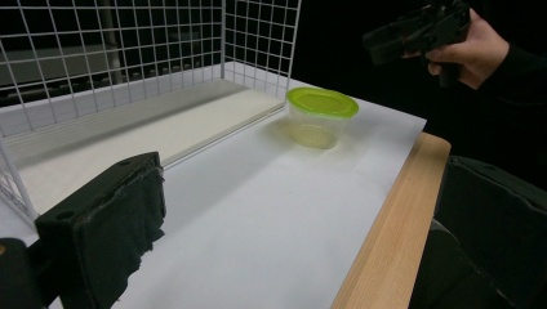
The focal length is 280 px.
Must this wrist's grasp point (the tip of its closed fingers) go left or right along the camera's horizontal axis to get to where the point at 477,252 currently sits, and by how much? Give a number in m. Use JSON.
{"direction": "right", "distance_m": 0.047}

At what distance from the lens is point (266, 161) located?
1.192 feet

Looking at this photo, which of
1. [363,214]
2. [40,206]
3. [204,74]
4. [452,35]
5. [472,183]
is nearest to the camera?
[472,183]

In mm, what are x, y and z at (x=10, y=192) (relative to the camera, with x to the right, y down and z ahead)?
(-229, 33, 242)

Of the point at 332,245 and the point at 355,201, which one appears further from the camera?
the point at 355,201

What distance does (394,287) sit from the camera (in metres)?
0.249

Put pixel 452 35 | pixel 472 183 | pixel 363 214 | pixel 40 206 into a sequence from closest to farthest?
pixel 472 183 → pixel 40 206 → pixel 363 214 → pixel 452 35

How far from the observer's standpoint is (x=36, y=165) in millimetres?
281

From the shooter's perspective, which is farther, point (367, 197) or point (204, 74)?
point (204, 74)

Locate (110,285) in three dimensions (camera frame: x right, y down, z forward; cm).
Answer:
(-3.7, 3.0, 6.3)

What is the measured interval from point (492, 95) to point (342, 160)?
22.8cm

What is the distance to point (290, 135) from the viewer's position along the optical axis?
1.408 ft

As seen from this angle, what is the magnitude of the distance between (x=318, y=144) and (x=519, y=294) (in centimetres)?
34.1

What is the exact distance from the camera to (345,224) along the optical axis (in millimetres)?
283

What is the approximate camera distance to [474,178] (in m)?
0.079

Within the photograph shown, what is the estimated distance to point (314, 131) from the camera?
15.28 inches

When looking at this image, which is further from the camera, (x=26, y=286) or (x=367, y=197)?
(x=367, y=197)

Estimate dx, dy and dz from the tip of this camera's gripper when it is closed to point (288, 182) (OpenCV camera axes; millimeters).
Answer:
(8, 25, 218)

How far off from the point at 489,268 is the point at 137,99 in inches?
18.80

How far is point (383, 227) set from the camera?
1.040 feet

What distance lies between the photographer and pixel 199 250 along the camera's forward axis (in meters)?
0.235

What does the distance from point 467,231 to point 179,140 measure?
330mm

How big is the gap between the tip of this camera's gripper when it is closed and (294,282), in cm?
14.3

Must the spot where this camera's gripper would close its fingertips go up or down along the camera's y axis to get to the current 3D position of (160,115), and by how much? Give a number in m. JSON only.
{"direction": "up", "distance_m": 0.065}

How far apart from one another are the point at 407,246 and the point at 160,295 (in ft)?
0.793

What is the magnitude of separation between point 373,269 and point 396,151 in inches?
8.80

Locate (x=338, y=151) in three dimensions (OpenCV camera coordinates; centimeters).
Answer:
(9.5, -0.5, 40.9)
